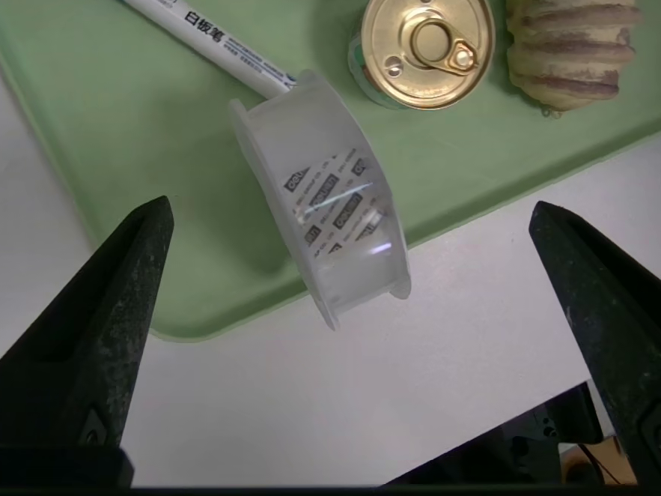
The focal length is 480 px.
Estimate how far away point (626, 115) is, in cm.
29.1
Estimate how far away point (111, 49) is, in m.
0.233
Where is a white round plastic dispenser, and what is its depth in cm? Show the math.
Location: (305, 148)
Edges: (281, 95), (375, 296)
Span in the image = √((375 - 281)² + (296 - 95)²) = 222 px
Real span ≈ 8.3 cm
Distance = focal length · real span / span in the image = 480 · 8.3 / 222 = 17.9 cm
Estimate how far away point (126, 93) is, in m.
0.237
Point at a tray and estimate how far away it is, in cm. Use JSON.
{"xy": [122, 96], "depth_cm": 23.7}
